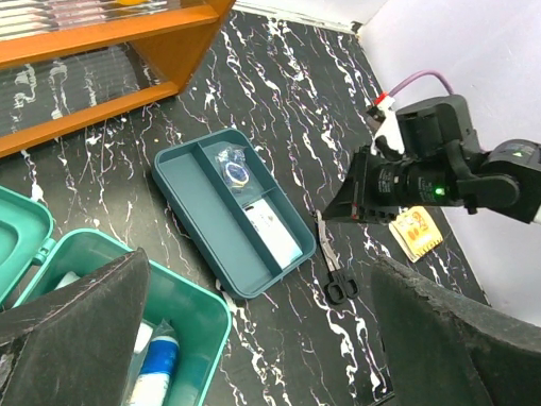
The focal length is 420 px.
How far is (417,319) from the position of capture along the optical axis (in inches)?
4.11

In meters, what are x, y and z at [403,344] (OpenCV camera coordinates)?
(0.037, 0.039, 0.114)

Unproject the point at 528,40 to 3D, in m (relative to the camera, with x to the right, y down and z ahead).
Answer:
(0.458, -0.287, 0.743)

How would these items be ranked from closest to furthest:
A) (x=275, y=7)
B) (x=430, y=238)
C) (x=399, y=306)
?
(x=399, y=306) < (x=430, y=238) < (x=275, y=7)

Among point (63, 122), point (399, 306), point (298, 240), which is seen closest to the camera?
point (399, 306)

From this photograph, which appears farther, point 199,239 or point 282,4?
point 282,4

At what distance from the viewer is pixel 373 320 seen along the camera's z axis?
0.614 metres

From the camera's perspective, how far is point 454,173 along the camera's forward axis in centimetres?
44.6

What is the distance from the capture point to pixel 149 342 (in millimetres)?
401

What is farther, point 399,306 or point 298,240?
point 298,240

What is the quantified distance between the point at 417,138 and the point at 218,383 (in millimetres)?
343

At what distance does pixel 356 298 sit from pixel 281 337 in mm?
152

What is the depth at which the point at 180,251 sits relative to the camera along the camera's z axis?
1.640 ft

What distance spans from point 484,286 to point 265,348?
1.730 ft

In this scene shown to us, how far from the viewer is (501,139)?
2.600 ft

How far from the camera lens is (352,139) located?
2.576 feet

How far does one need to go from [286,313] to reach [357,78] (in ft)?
1.859

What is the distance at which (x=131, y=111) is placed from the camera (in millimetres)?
553

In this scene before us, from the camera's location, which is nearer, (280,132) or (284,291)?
(284,291)

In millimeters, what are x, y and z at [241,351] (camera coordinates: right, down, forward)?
(-34, 174, 484)

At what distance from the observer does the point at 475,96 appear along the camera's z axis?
32.37 inches

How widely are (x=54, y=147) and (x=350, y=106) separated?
55.6 centimetres
